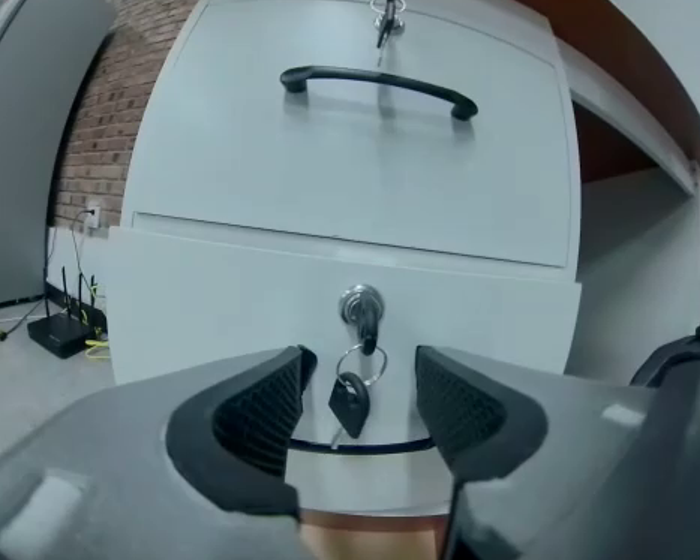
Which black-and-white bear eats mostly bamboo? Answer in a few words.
The giant panda

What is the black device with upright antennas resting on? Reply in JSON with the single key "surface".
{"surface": "floor"}

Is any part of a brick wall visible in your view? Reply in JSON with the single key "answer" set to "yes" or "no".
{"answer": "yes"}

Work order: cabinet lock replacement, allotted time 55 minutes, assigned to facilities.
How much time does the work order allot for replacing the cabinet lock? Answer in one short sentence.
The work order allots 55 minutes.

How much is the distance from the lock seen at (361, 306) to the drawer fronts seen at (342, 174)? Give it in millimeters. Digits only.
71

Camera distance of the lock seen at (361, 306)? Give it in millimeters. Digits only.
121

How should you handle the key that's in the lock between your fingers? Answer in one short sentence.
Grip it gently and turn it without bending it sideways, so it doesn't snap in the lock.

